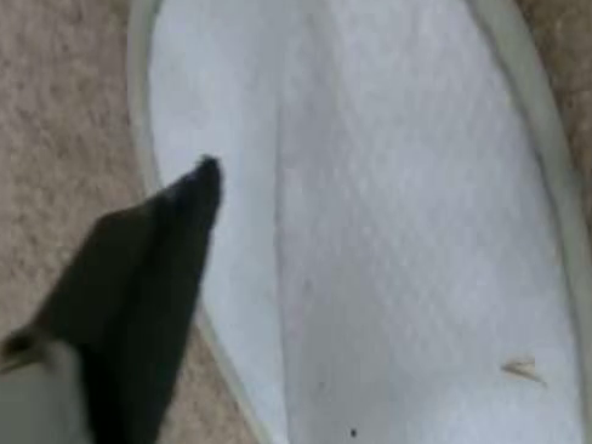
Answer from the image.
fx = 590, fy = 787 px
> depth of the white slipper at (385, 246)
(in centimeters) Round it.
13 cm
> Point (440, 117) is how far from point (6, 40)? (in centimeters) Round it.
14 cm
> Give the range difference of point (6, 40) relative to point (459, 203). (in centimeters) Round it.
6 cm
> How much distance lies between the white slipper at (385, 246) and point (459, 203), point to point? (in centimeters) Round it.
2 cm
> Compute the depth of point (582, 177) in camera coordinates. (in centimeters) Round it.
13 cm
